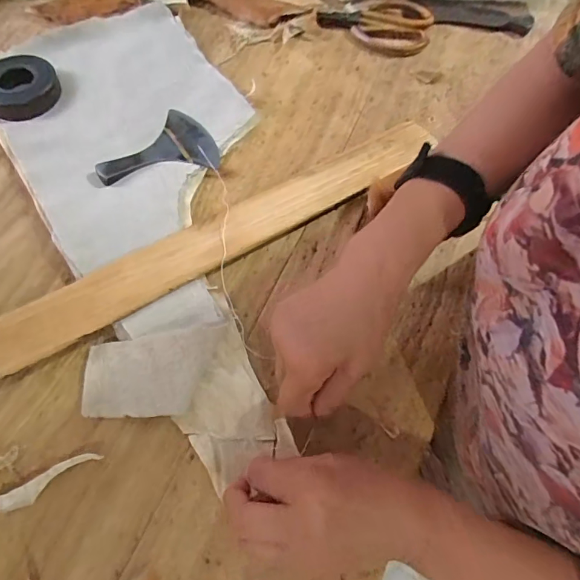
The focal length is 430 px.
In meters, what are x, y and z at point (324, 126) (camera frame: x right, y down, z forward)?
(0.036, -0.190, 0.524)

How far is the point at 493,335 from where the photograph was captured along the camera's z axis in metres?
0.285

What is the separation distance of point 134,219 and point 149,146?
10.0cm

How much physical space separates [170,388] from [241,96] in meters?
0.355

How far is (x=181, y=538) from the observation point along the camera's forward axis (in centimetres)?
30.2

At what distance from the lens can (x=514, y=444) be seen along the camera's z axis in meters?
0.260

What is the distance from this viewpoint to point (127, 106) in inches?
19.65

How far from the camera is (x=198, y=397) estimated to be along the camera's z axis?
1.129 feet

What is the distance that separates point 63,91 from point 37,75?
31 millimetres

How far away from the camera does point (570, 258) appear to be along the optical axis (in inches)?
8.96

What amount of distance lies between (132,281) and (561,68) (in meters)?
0.343

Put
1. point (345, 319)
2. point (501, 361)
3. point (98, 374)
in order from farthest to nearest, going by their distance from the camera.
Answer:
point (98, 374), point (345, 319), point (501, 361)

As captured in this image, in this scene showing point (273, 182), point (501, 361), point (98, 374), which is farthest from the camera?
point (273, 182)

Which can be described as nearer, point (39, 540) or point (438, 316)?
point (39, 540)

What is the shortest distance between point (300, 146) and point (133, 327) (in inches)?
11.10

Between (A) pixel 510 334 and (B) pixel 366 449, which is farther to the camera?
(B) pixel 366 449

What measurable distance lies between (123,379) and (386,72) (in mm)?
495

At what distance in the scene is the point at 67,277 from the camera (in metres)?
0.394

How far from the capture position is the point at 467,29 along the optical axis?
0.635 meters

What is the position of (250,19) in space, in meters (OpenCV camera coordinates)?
(-0.058, -0.366, 0.604)

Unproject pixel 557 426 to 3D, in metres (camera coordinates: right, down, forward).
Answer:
(0.130, 0.068, 0.232)

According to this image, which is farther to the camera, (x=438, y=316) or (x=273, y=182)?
(x=273, y=182)

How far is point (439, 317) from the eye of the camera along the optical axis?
408 millimetres
